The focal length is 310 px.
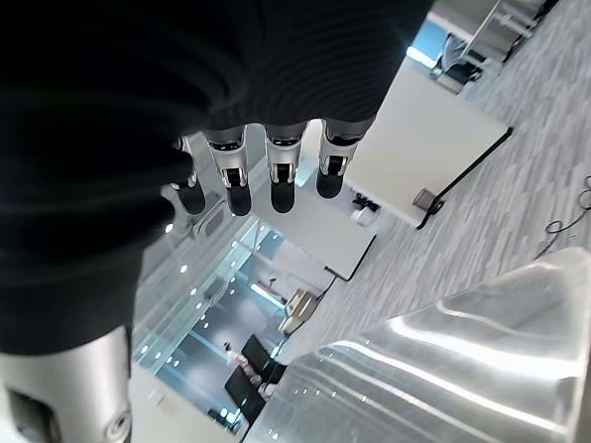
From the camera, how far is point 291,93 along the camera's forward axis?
7.1 centimetres

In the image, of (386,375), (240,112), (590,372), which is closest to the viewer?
(240,112)

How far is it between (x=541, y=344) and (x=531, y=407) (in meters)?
0.027

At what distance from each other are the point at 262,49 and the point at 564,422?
0.151 m

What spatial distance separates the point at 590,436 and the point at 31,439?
155 millimetres

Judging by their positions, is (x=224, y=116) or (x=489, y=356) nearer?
(x=224, y=116)

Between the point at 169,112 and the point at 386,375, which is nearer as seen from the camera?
the point at 169,112

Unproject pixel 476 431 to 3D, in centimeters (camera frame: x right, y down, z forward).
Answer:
(8.2, 9.5, 14.0)

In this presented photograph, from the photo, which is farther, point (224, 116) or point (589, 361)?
point (589, 361)

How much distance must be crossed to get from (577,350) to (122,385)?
155mm

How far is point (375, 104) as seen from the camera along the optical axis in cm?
8.2

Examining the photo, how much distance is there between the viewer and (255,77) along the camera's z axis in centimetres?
6.4

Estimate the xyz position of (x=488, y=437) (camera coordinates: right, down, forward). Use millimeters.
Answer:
(83, 93, 133)

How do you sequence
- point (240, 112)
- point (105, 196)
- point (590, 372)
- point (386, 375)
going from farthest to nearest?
point (386, 375)
point (590, 372)
point (240, 112)
point (105, 196)

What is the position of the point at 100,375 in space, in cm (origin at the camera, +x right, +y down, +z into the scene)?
(-3.5, 2.8, 5.4)

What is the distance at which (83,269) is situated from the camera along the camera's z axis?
4.6 centimetres

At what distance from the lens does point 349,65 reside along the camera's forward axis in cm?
6.7

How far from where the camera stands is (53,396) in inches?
1.94

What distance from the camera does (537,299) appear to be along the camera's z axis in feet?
0.499

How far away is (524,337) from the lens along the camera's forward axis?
0.481ft

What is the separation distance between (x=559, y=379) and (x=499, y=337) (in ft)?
0.134

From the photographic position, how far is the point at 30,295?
44mm

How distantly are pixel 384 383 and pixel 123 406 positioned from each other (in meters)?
0.213
